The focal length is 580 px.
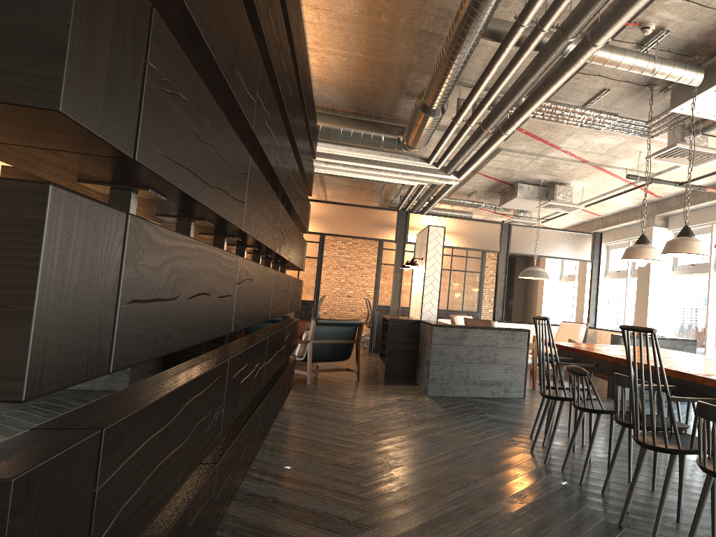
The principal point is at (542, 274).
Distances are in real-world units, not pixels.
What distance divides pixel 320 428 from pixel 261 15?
3428mm

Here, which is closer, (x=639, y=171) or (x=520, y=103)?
(x=520, y=103)

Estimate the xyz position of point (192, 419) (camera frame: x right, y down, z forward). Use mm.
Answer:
(-1012, 420, 1685)

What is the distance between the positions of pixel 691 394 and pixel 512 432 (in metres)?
2.25

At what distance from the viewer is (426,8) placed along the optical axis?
158 inches

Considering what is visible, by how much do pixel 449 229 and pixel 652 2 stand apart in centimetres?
775

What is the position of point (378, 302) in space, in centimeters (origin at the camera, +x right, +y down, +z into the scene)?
(-325, 56, 1156)

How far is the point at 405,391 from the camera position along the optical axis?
691 cm

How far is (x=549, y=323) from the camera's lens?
13.6ft

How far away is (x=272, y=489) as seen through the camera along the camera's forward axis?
3162mm

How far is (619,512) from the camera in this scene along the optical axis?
319 cm

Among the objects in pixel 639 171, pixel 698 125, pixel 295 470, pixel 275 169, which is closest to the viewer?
pixel 275 169

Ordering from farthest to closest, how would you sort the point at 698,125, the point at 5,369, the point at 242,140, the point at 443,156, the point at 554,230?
the point at 554,230
the point at 443,156
the point at 698,125
the point at 242,140
the point at 5,369

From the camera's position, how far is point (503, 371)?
22.8 feet

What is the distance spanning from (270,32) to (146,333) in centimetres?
168

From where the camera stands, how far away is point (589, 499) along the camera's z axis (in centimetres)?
338

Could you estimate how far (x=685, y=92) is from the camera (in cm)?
480

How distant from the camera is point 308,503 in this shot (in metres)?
3.00

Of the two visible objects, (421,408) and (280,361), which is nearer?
(280,361)

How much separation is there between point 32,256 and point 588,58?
11.2 ft

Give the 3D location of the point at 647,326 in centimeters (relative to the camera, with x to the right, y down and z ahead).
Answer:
(183, 90, 1007)

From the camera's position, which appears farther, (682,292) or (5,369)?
(682,292)

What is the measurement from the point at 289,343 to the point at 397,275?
5.80 meters
